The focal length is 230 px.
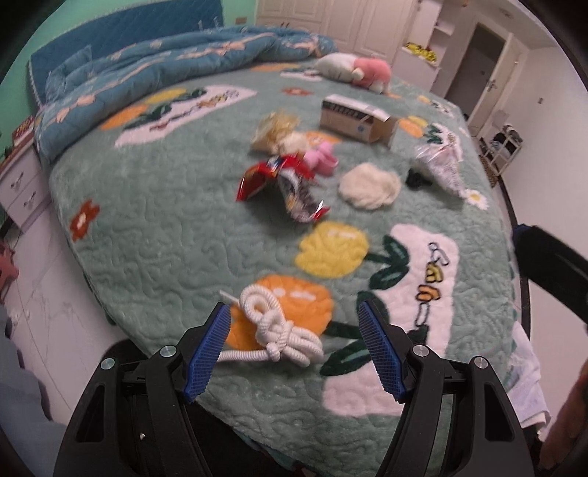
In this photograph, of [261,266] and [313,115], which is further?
[313,115]

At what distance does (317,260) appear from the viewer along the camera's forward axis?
0.732ft

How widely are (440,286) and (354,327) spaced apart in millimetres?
121

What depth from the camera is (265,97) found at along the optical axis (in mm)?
448

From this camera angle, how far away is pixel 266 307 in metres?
0.168

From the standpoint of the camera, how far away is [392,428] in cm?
14.3

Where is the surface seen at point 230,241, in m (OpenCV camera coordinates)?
(-0.063, -0.011, 0.224)

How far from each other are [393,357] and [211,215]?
223 millimetres

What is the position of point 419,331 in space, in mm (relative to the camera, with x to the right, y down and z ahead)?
(125, 78, 189)

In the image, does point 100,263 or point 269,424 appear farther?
point 100,263

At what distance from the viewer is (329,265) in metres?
0.221

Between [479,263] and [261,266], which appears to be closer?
[261,266]

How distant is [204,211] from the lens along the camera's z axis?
9.41 inches

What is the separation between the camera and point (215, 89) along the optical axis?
45.4 cm

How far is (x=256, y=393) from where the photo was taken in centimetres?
16.7

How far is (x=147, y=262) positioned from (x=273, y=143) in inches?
8.73

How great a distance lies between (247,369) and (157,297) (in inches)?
4.38

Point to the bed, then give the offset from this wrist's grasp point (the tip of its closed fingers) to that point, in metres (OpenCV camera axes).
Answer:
(154, 235), offset (-0.154, -0.054, 0.086)

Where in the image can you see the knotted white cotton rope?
[275, 330]
